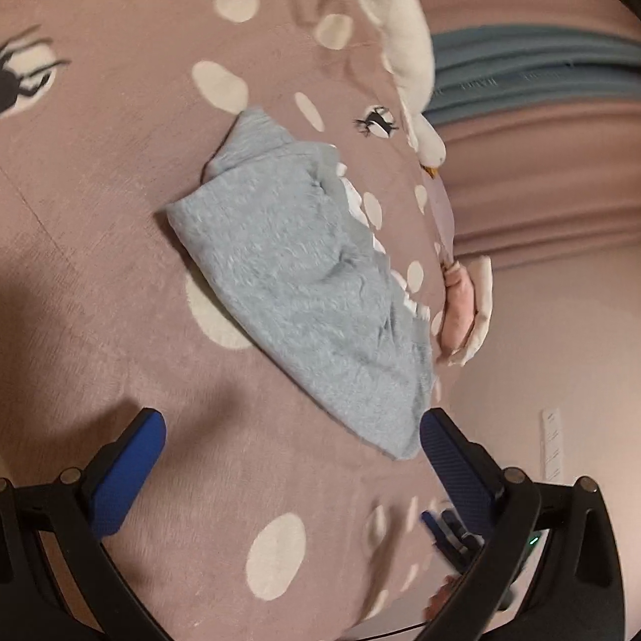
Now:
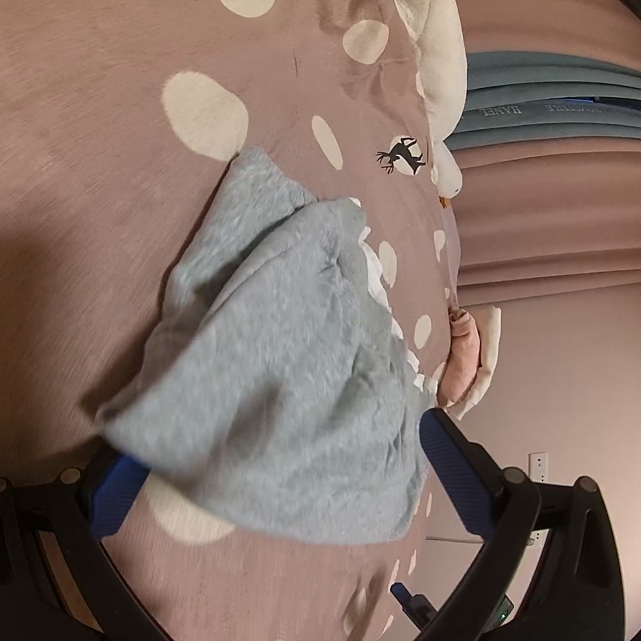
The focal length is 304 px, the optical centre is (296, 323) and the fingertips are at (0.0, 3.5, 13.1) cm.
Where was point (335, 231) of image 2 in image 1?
[314, 158]
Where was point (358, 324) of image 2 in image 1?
[341, 226]
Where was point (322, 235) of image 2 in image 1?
[305, 159]
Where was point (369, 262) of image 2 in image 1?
[348, 191]
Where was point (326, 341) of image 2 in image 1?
[315, 229]
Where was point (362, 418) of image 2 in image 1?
[349, 288]
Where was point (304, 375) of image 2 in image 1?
[299, 244]
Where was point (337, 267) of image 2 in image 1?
[320, 188]
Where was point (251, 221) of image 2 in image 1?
[255, 143]
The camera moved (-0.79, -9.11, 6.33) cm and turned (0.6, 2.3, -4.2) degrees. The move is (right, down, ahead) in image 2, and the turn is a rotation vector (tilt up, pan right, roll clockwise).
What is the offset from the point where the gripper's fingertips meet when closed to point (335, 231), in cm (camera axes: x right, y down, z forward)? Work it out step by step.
In image 1: (314, 158)
Lens distortion: too large to triangulate
Estimated depth ≈ 20.3 cm
Right of the camera ≈ 2.7 cm
Down from the camera ≈ -6.4 cm
From the fingertips = (right, down, depth) - fingertips = (2.7, -6.4, 20.3) - (0.0, 3.5, 13.1) = (2.7, -9.9, 7.2) cm
Between the fingers? no
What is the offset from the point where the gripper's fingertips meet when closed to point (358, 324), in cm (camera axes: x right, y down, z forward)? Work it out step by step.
In image 1: (341, 226)
Lens distortion: small
Corrected for the turn = (341, 226) rotated by (-0.6, -2.3, 4.2) degrees = (335, 233)
Shift in y = 233 - 324 = -91 px
Pixels from centre = 233 - 323 = -90 px
Depth = (focal length × move down - pixels from centre × move ahead) / shift = (304 × (-9.11) - (-90) × 6.33) / (-91) = (-2769.44 - (-569.7)) / (-91) = -2199.74 / (-91) = 24.2 cm
Right of the camera = (x - centre x) × depth / focal length = (358 - 296) × 24.2 / 304 = 4.9 cm
Down from the camera = (y - centre y) × depth / focal length = (324 - 323) × 24.2 / 304 = 0.1 cm
From the fingertips = (right, down, depth) - fingertips = (4.9, 0.1, 24.2) - (0.0, 3.5, 13.1) = (4.9, -3.4, 11.1) cm
Between the fingers? no
